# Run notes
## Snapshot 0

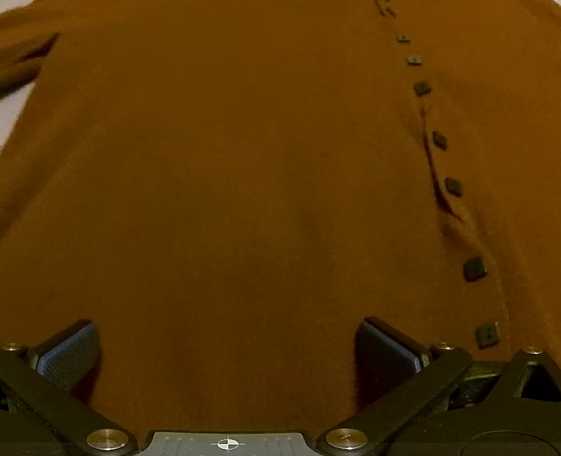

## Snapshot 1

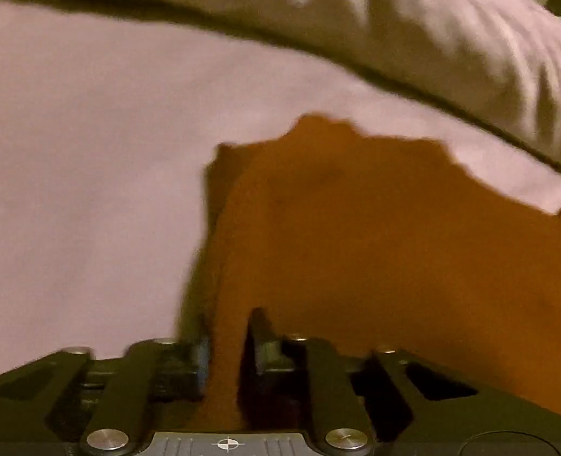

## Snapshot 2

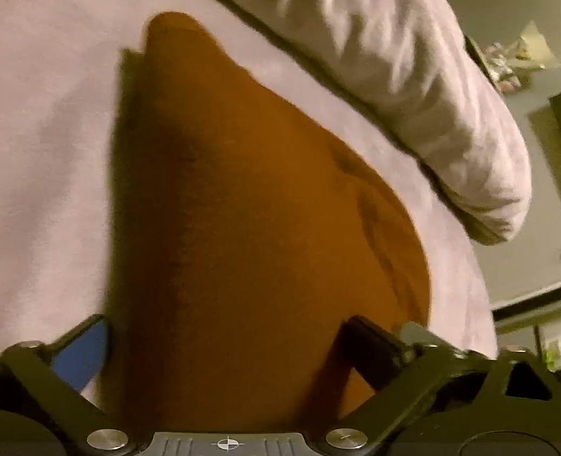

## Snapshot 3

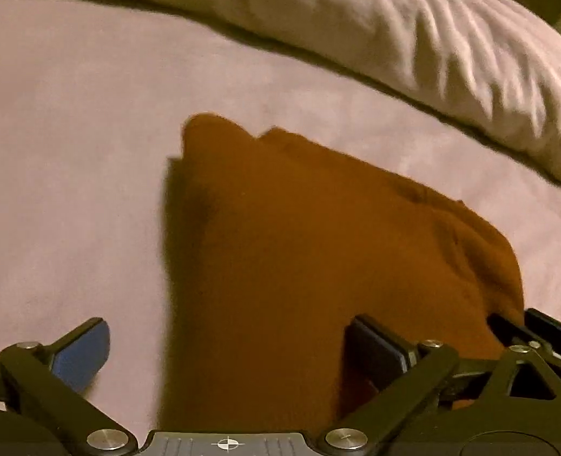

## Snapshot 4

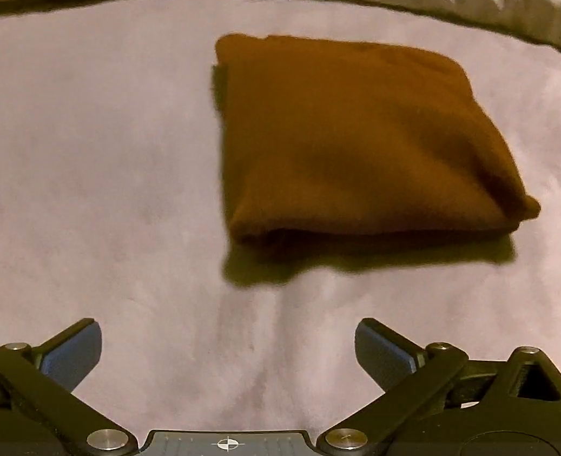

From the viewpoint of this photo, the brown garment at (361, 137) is 25 centimetres away.
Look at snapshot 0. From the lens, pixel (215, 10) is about 26 centimetres away.
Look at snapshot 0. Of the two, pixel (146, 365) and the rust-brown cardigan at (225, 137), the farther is the rust-brown cardigan at (225, 137).
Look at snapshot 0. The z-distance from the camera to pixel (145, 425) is 14 centimetres.
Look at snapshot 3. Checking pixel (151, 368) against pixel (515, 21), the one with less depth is pixel (151, 368).
